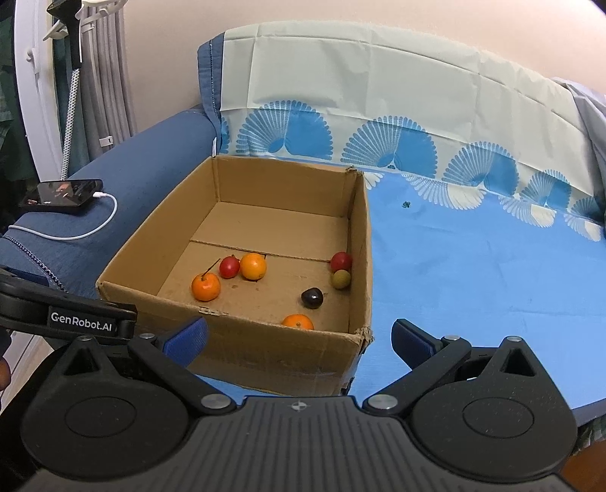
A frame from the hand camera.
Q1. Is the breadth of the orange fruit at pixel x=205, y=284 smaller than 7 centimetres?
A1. yep

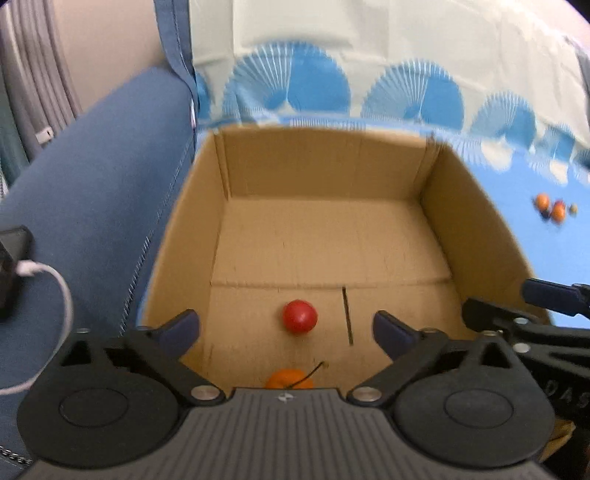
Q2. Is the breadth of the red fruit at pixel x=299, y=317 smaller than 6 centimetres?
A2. yep

